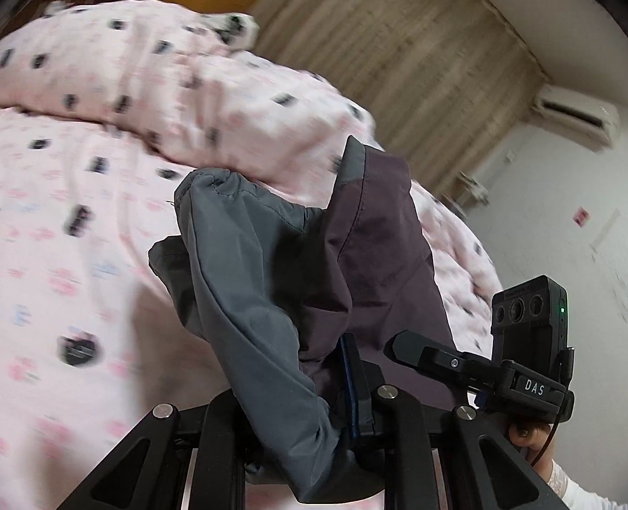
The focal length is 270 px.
Question: Pixel (443, 223) further away than pixel (118, 280)? Answer yes or no.
Answer: yes

Question: Determine the distance from pixel (120, 423) to the curtain located at (397, 70). [cm] Roughly is fine.
Answer: approximately 226 centimetres

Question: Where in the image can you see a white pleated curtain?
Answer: not in view

Question: From this vantage point, how far off is pixel (507, 248)? [cm] Roughly is fine.
Answer: approximately 156 centimetres

